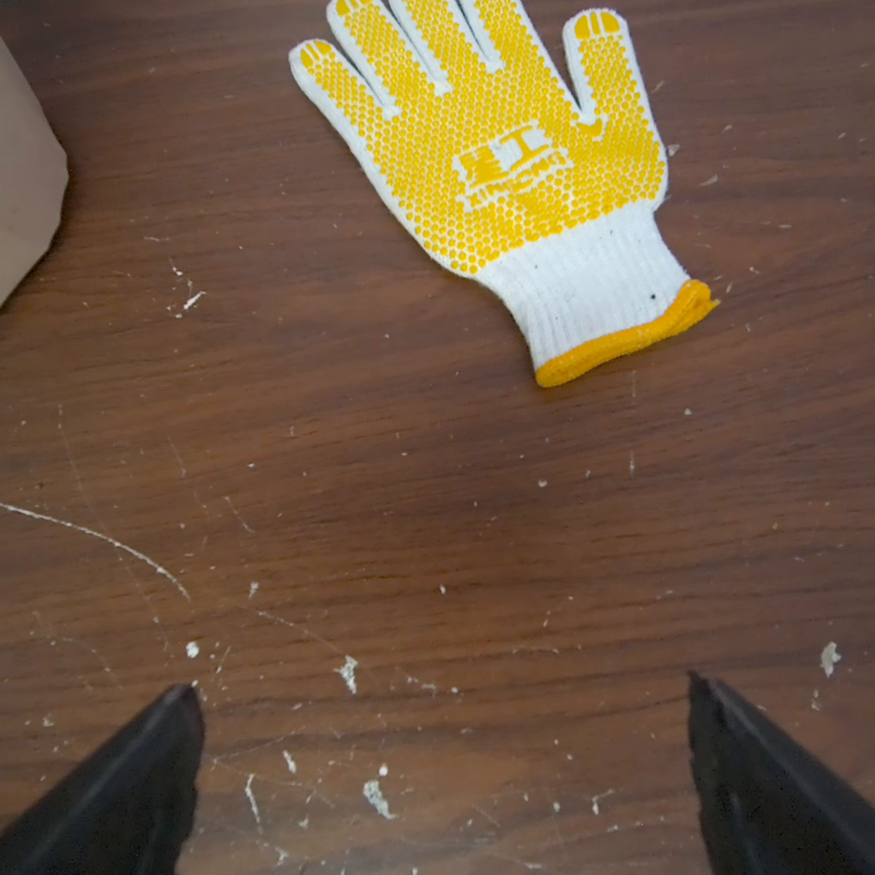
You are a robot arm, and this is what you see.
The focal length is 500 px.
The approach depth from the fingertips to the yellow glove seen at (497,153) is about 7.5 inches.
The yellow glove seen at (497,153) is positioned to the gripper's right.
